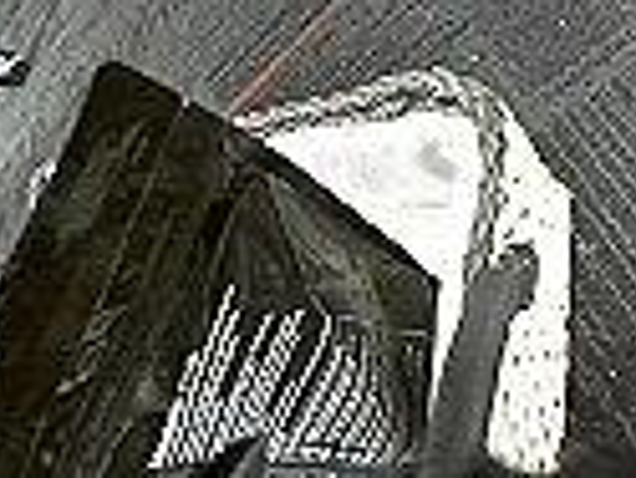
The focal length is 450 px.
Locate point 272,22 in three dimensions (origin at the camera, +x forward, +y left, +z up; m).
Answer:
(0.519, 0.052, 0.250)

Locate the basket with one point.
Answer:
[414, 165]

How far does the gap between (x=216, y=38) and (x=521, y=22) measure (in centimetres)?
39.1

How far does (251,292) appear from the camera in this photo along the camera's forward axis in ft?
0.501

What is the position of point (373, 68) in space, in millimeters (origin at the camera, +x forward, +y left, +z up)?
(417, -53, 161)

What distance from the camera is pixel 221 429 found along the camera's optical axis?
166 millimetres

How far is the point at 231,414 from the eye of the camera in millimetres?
166

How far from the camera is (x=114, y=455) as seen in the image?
14.0 cm

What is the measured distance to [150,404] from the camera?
5.62 inches

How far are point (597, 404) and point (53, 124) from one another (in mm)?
946

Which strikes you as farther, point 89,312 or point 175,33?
point 175,33

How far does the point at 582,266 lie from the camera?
0.925 feet

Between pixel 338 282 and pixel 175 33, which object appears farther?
pixel 175 33

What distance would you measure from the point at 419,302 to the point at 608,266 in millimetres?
142

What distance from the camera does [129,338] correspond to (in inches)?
5.03

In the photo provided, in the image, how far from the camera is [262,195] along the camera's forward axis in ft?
0.475
